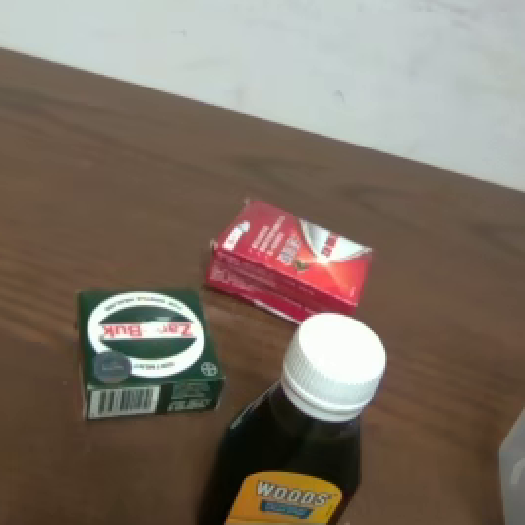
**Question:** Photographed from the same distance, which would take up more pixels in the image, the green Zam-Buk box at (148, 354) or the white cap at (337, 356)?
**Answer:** The green Zam-Buk box

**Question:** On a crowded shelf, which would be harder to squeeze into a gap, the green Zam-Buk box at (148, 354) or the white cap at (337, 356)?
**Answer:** The green Zam-Buk box

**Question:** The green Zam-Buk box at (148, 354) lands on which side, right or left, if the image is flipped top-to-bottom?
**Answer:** Left

